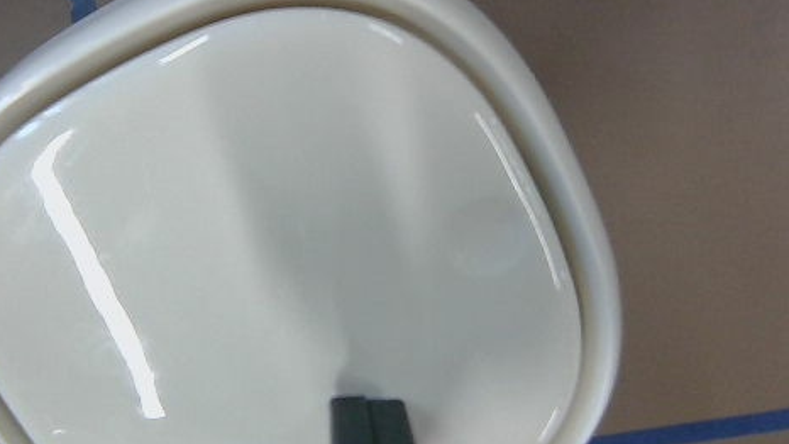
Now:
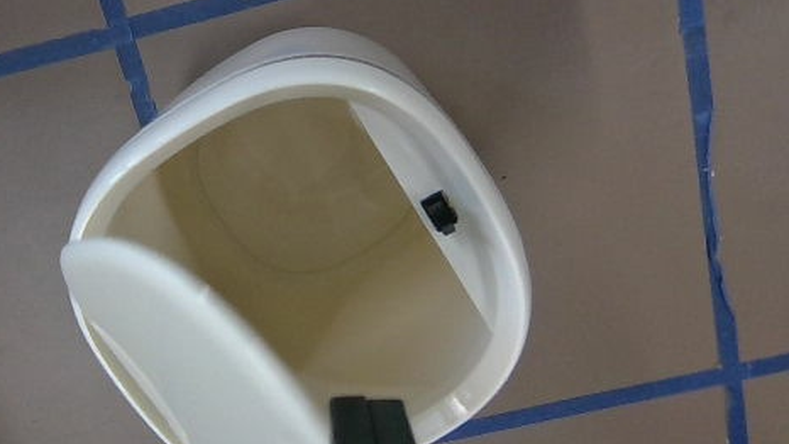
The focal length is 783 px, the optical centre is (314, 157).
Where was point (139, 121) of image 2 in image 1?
hidden
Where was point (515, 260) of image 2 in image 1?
[608, 264]
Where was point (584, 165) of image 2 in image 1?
[656, 142]
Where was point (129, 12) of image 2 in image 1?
out of view
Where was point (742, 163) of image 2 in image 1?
out of view
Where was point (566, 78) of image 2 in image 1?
[643, 27]
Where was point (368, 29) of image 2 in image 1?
out of view
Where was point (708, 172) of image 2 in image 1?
out of view
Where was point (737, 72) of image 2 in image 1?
out of view
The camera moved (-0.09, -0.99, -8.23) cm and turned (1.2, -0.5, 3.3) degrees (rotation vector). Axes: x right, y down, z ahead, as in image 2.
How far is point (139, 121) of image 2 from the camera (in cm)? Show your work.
Same point in image 1: hidden, so can't triangulate
Depth by eye ~ 35.5 cm
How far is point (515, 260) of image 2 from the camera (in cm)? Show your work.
Same point in image 1: (608, 264)
Lens distortion: small
Corrected for the turn = (608, 264) rotated by (-1.2, 0.5, -3.3) degrees = (623, 264)
Parallax in x = 623 - 515 = 108 px
Pixels from centre = 623 - 314 = 309 px
Depth = (focal length * move right - pixels from centre * move ahead) / parallax = (783 * (-0.09) - 309 * (-8.23)) / 108 = (-70.47 - (-2543.07)) / 108 = 2472.6 / 108 = 22.9 cm
